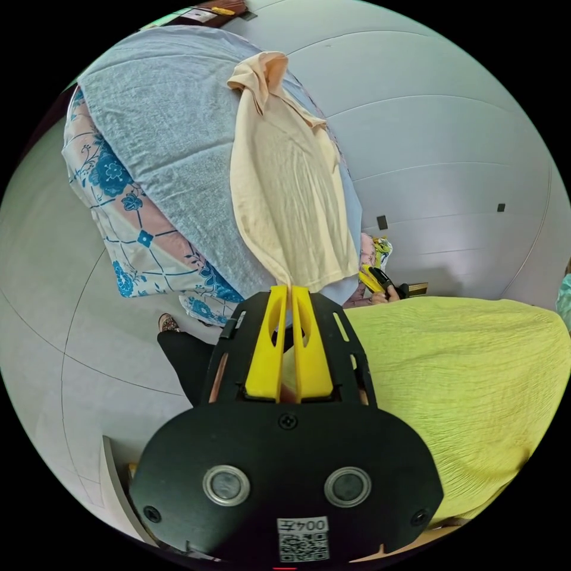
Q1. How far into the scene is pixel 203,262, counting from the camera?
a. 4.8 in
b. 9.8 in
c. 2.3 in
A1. b

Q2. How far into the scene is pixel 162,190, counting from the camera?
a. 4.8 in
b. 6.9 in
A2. b

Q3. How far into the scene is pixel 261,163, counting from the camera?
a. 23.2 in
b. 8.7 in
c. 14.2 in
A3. c

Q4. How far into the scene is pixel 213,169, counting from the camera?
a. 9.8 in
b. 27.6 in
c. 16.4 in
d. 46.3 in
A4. a

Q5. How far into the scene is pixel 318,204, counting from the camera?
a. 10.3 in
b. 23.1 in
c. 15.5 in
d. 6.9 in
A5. b

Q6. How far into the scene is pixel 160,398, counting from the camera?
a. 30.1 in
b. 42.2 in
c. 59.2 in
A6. b

